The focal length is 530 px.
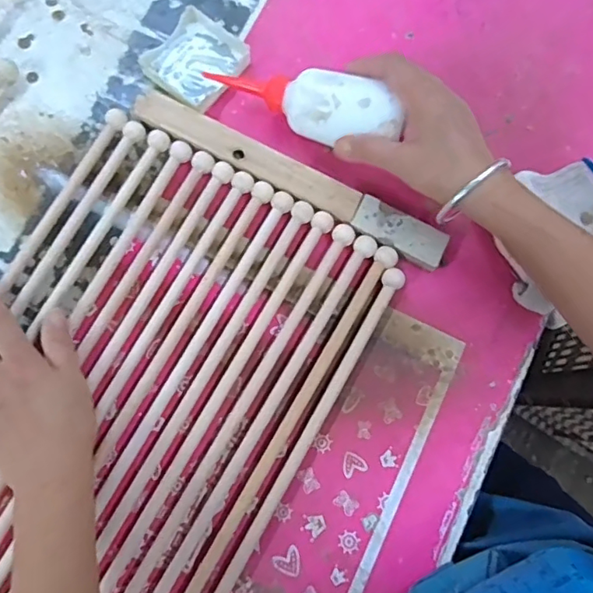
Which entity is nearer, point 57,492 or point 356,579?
point 57,492

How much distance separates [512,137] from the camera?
48.8 cm

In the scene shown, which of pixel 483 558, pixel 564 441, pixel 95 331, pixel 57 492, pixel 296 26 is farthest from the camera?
pixel 564 441

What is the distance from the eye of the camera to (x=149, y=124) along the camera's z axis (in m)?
0.467

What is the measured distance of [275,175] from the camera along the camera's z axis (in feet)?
1.500

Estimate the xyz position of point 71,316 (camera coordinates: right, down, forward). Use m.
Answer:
(-0.185, 0.016, 0.439)

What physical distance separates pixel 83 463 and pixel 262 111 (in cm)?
32.9

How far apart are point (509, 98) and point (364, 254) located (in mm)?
206

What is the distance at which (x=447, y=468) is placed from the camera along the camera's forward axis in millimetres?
433

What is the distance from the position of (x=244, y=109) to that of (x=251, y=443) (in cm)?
29.7

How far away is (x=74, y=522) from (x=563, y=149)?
19.61 inches

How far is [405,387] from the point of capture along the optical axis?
0.444 meters

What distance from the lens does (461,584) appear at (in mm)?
384

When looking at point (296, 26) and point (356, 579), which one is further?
point (296, 26)

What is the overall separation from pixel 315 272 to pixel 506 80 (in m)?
0.258

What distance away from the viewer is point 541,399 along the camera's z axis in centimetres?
91.5

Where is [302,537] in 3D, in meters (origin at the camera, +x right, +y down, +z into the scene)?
(0.005, 0.189, 0.417)

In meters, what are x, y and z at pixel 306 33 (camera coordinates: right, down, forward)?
(0.009, -0.247, 0.500)

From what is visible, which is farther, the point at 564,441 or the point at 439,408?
the point at 564,441

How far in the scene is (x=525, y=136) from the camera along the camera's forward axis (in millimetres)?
487

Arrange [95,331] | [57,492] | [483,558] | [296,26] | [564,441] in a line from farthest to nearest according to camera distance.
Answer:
[564,441] → [296,26] → [95,331] → [483,558] → [57,492]

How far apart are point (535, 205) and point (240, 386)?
26.4cm

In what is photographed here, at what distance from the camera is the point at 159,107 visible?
45.8 centimetres
